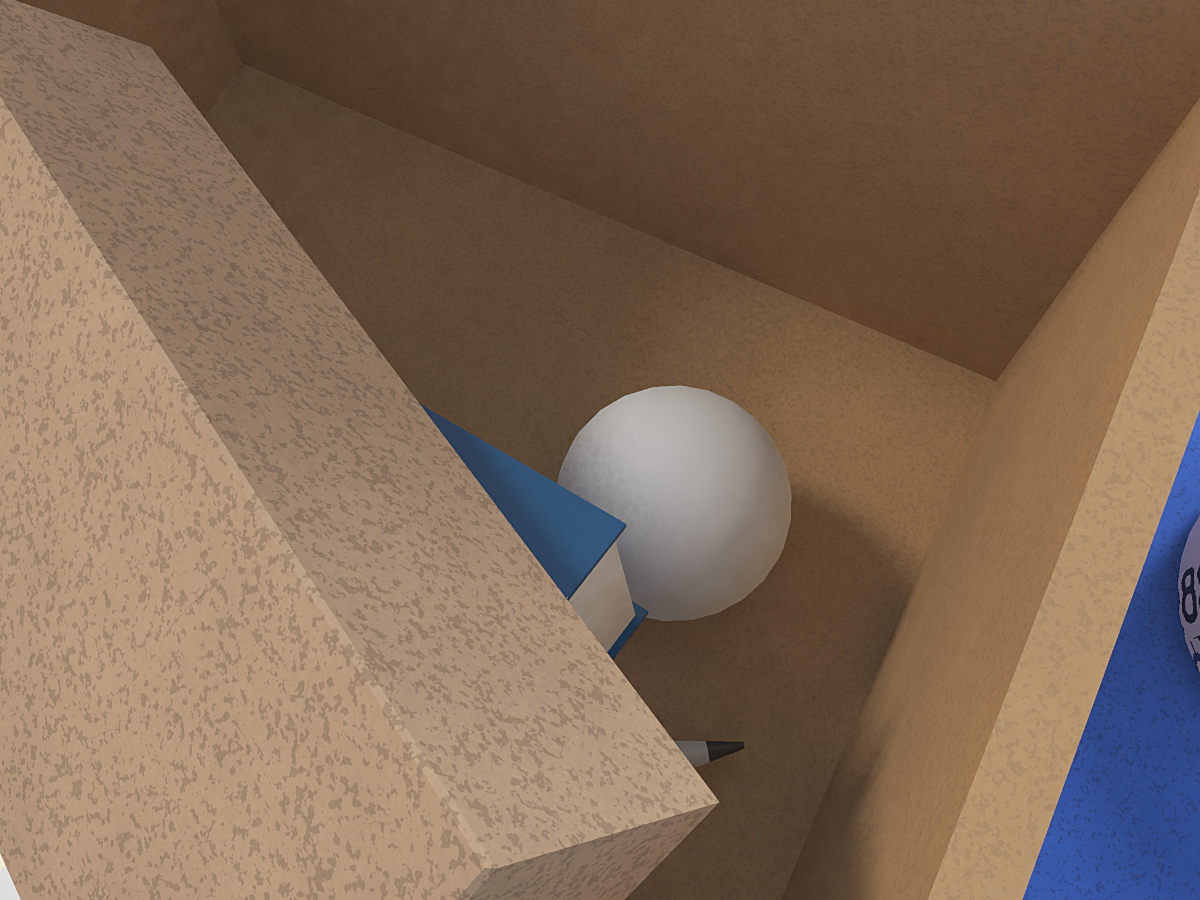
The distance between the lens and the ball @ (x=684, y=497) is 30.3 centimeters.
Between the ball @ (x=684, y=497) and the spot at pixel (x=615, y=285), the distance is 10.0 centimeters.
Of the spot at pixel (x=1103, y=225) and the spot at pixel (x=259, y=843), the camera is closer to the spot at pixel (x=259, y=843).
